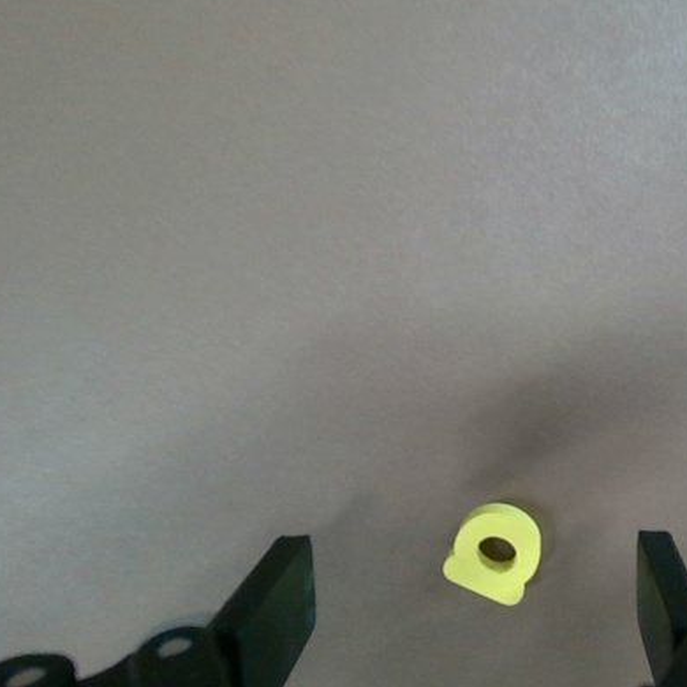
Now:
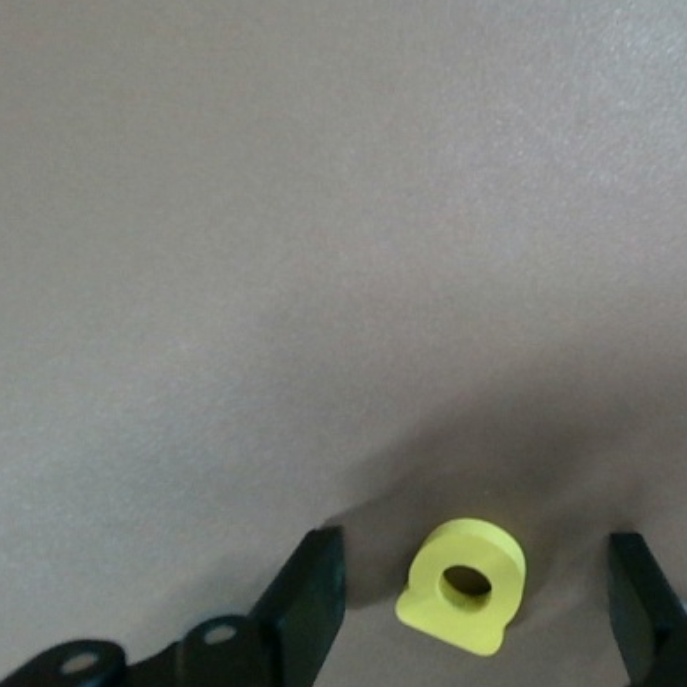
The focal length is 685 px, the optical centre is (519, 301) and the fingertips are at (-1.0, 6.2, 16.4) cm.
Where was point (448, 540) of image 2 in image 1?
[484, 518]
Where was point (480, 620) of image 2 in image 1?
[506, 579]
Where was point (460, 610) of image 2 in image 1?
[492, 570]
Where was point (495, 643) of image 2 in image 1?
[517, 596]
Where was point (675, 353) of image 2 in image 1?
[655, 382]
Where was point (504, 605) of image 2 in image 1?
[525, 568]
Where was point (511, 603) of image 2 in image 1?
[530, 566]
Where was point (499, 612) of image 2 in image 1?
[521, 573]
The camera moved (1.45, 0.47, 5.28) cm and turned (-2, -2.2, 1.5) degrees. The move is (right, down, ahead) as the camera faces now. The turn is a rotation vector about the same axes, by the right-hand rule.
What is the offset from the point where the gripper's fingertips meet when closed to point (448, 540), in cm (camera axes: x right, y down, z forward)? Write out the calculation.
Same point in image 1: (484, 518)
Lens distortion: small
Corrected for the turn = (484, 518) rotated by (2, 2.2, -1.5) degrees = (516, 492)
Shift in x = 516 - 448 = 68 px
Pixels from centre = 516 - 519 = -3 px
Depth = (focal length * move right - pixels from centre * move ahead) / shift = (685 * 1.45 - (-3) * 5.28) / 68 = (993.25 - (-15.84)) / 68 = 1009.09 / 68 = 14.8 cm
Right of the camera = (x - centre x) * depth / focal length = (448 - 519) * 14.8 / 685 = -1.5 cm
Down from the camera = (y - centre y) * depth / focal length = (540 - 301) * 14.8 / 685 = 5.2 cm
From the fingertips = (right, down, depth) - fingertips = (-1.5, 5.2, 14.8) - (-1.0, 6.2, 16.4) = (-0.5, -1.0, -1.6) cm
Between the fingers? maybe
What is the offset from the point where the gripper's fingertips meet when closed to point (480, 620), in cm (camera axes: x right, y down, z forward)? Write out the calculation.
Same point in image 1: (506, 579)
Lens distortion: small
Corrected for the turn = (506, 579) rotated by (2, 2.2, -1.5) degrees = (539, 551)
Shift in y = 551 - 620 = -69 px
Pixels from centre = 551 - 301 = 250 px
Depth = (focal length * move down - pixels from centre * move ahead) / shift = (685 * 0.47 - 250 * 5.28) / (-69) = (321.95 - 1320) / (-69) = -998.05 / (-69) = 14.5 cm
Right of the camera = (x - centre x) * depth / focal length = (480 - 519) * 14.5 / 685 = -0.8 cm
Down from the camera = (y - centre y) * depth / focal length = (620 - 301) * 14.5 / 685 = 6.8 cm
From the fingertips = (right, down, depth) - fingertips = (-0.8, 6.8, 14.5) - (-1.0, 6.2, 16.4) = (0.2, 0.6, -1.9) cm
Between the fingers? yes
